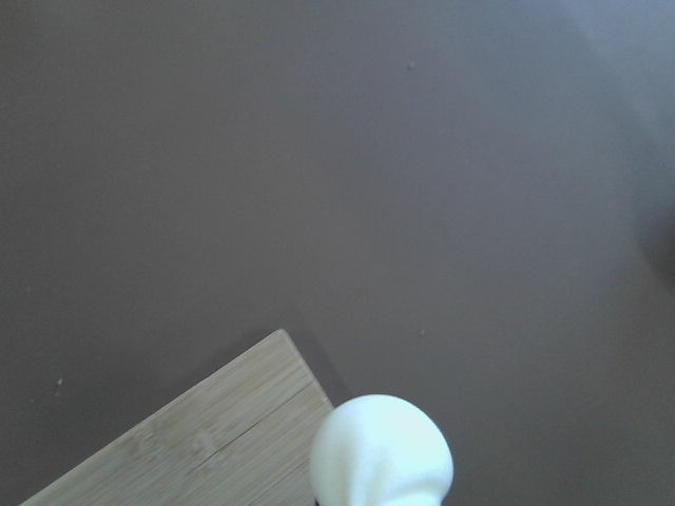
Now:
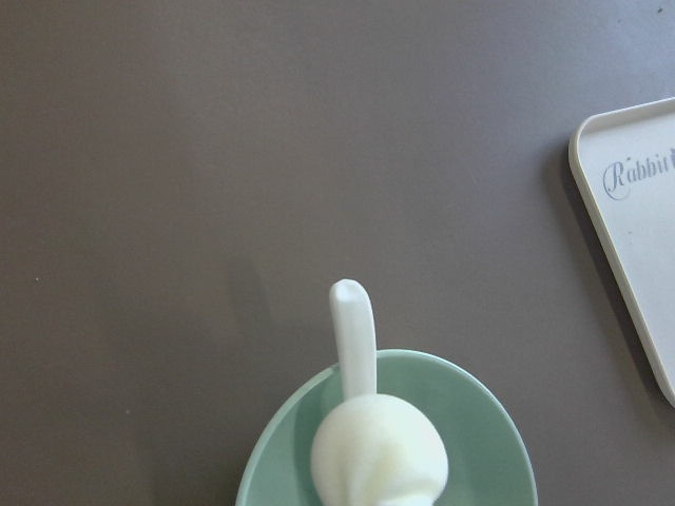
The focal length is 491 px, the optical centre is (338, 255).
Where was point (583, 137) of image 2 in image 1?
out of view
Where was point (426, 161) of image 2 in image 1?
out of view
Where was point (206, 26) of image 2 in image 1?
out of view
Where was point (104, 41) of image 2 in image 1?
out of view
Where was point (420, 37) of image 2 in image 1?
out of view
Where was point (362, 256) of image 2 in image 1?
out of view
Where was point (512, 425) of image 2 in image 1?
out of view
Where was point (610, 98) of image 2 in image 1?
out of view
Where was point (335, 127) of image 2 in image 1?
out of view
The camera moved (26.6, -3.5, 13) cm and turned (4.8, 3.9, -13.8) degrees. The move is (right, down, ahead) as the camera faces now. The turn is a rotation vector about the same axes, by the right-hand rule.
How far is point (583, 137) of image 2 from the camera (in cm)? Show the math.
In image 1: out of view, so can't triangulate
Depth ≈ 35.2 cm
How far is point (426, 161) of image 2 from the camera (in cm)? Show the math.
In image 1: out of view, so can't triangulate
Depth ≈ 31.0 cm
